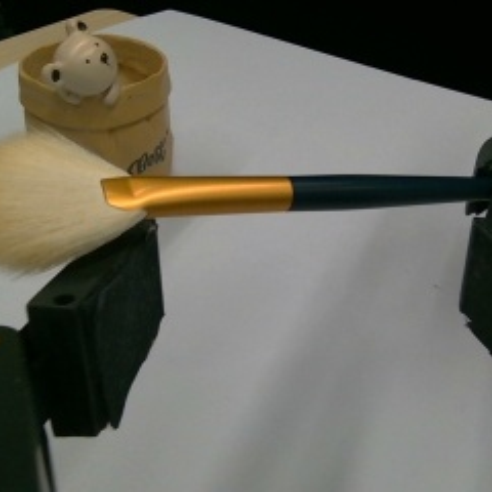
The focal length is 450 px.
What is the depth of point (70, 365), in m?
0.07
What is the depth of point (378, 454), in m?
0.18
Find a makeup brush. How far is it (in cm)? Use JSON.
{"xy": [44, 201], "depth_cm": 7.1}
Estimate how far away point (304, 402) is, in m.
0.20
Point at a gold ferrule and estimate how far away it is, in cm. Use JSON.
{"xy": [162, 195], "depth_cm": 7.7}
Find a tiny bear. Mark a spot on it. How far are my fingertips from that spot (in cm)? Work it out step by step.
Where the fingertips would meet: at (323, 275), depth ~ 11.4 cm
Tiny bear: at (80, 72), depth ~ 19.3 cm
Forward = object depth - fingertip depth = 19.3 - 11.4 = 7.9 cm
Right of the fingertips ~ -9.8 cm
Down from the fingertips ~ -8.3 cm
Straight-line distance = sqrt(forward**2 + right**2 + down**2) = sqrt(7.9**2 + (-9.8)**2 + (-8.3)**2) = 15.1 cm
